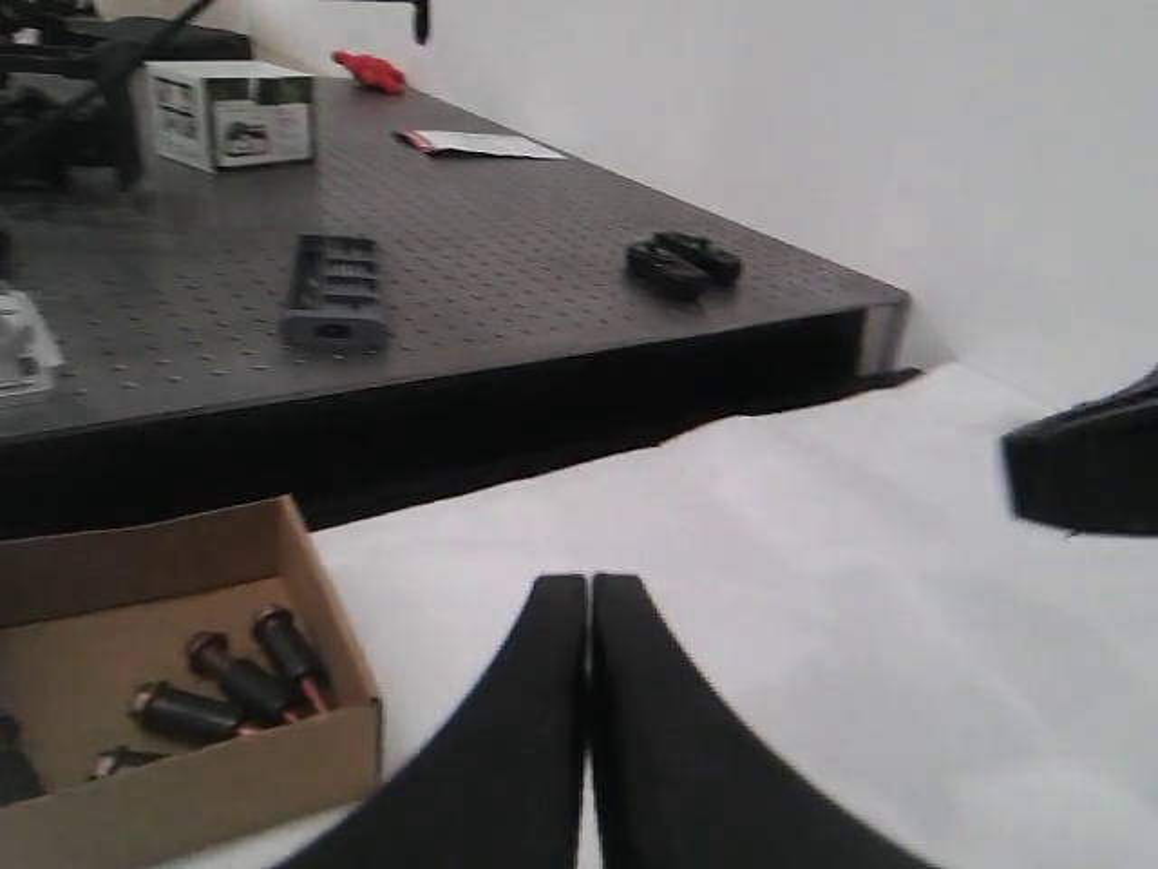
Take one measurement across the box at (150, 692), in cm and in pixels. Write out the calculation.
Actual size ≈ 15.1 cm
Endpoints: (15, 714), (362, 659)
Apparent size = √((362 - 15)² + (714 - 659)²) = 351 px
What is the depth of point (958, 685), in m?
0.469
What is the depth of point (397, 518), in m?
0.539
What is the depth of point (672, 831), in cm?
6.3
